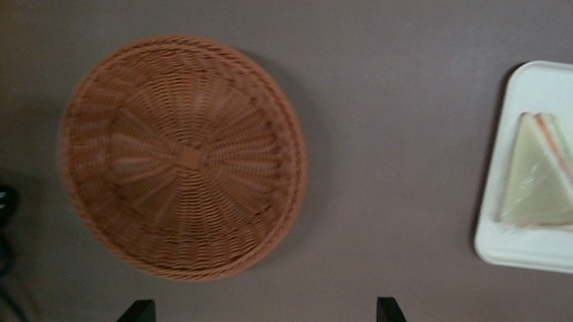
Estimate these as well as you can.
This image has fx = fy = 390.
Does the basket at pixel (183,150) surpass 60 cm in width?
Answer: no
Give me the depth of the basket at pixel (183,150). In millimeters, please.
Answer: Looks like 482 mm.
